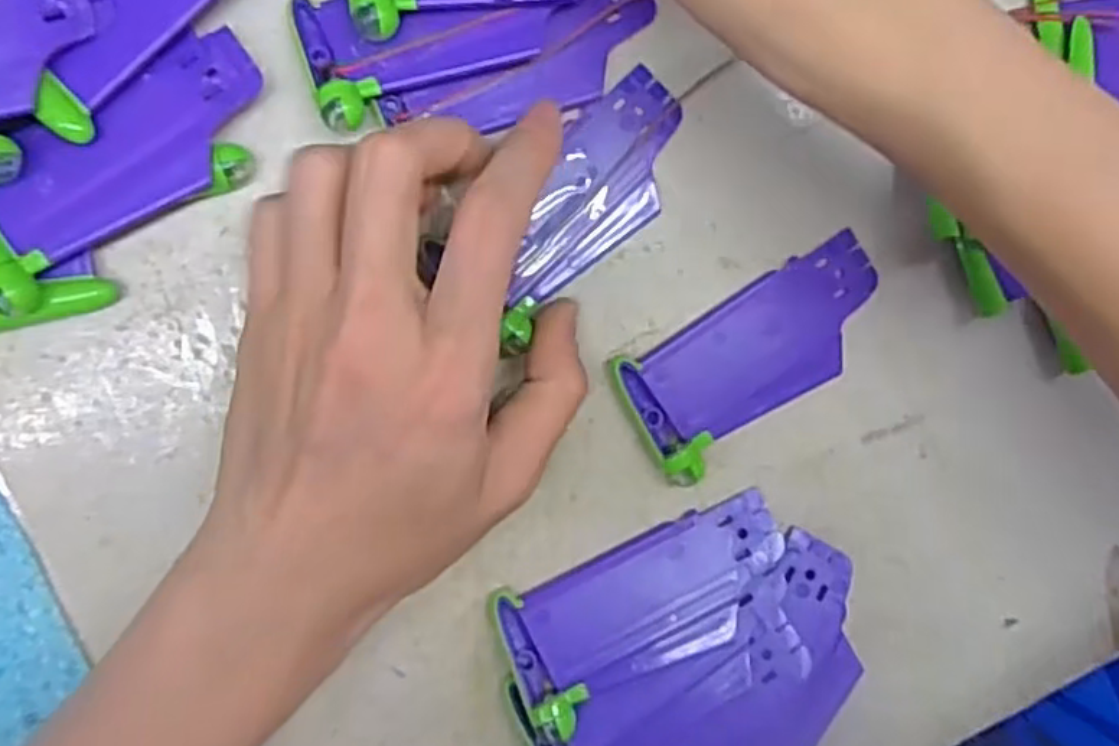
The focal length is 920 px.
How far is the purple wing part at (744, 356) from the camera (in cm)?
28.4
